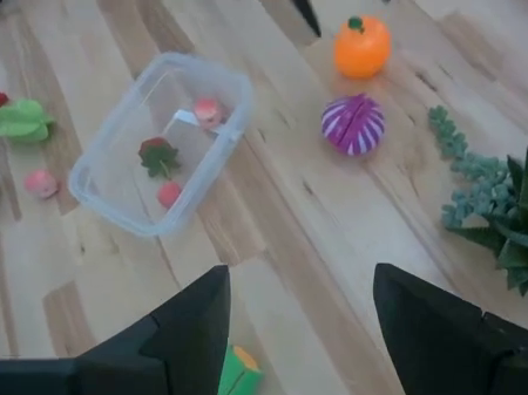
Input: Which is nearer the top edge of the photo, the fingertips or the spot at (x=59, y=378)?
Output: the fingertips
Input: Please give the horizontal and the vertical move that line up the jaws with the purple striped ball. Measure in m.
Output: right by 0.061 m, then up by 0.019 m
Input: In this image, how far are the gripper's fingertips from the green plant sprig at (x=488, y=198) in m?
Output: 0.212 m
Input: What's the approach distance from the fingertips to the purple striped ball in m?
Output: 0.234 m
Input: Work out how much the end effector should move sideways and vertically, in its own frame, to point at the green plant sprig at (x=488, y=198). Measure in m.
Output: right by 0.143 m, then down by 0.027 m
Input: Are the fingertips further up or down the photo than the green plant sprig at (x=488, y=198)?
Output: down
